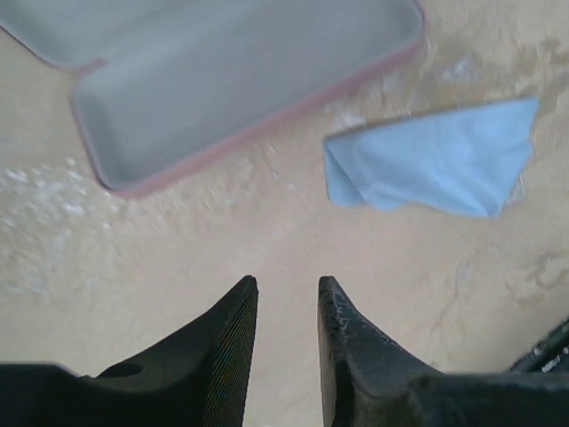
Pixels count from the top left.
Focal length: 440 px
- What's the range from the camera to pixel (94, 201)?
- 9.9 inches
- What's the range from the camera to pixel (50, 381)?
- 1.4 inches
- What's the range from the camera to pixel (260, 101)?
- 9.5 inches
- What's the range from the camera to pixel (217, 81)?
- 9.2 inches
